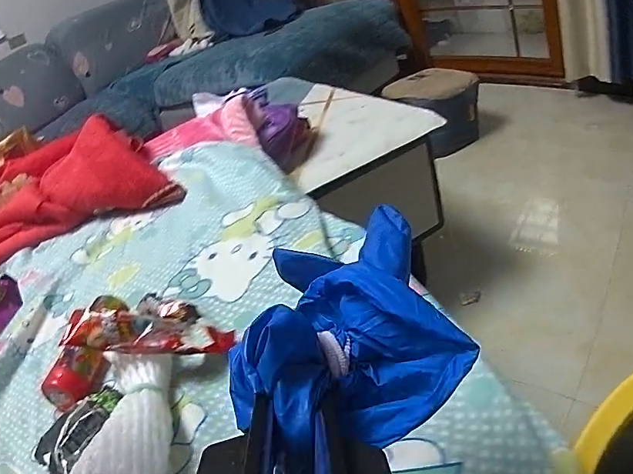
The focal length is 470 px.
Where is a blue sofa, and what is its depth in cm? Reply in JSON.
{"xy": [281, 38], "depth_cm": 168.6}
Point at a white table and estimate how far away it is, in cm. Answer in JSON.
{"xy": [373, 131], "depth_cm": 84.1}
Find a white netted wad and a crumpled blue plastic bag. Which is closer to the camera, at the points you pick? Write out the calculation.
White netted wad: pixel (131, 423), depth ≈ 23.3 cm
Crumpled blue plastic bag: pixel (358, 346), depth ≈ 11.9 cm
Depths: 11.9 < 23.3
Closer: crumpled blue plastic bag
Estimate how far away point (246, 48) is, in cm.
172.9
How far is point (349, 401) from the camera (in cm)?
11.3
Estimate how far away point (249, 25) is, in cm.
211.8
